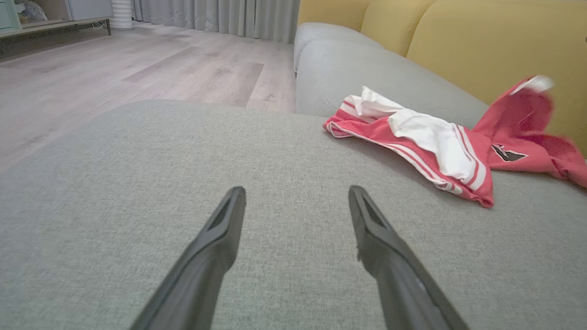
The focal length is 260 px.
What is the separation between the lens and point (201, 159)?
0.268 m

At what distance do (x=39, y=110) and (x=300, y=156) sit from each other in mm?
1326

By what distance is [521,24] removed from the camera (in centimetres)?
76.3

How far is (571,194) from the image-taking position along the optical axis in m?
0.296

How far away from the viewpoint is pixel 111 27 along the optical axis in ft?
8.405

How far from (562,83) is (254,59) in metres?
2.131

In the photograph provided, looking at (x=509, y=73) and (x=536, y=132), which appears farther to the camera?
(x=509, y=73)

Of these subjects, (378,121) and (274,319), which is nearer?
(274,319)

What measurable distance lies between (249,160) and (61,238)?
0.161 meters

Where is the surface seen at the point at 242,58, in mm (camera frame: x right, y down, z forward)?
(-447, -941, 2305)

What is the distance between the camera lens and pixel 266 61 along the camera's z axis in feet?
7.636

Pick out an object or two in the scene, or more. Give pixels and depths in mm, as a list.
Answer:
- yellow back cushions (487, 31): 902 mm

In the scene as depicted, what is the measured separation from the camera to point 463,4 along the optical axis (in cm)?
109.5

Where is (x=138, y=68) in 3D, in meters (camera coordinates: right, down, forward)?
(-1.003, -0.628, 1.678)

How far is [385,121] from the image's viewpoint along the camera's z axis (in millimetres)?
316

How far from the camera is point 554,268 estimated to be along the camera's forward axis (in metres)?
0.195

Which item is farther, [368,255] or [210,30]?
[210,30]

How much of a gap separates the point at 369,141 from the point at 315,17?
2.614 metres
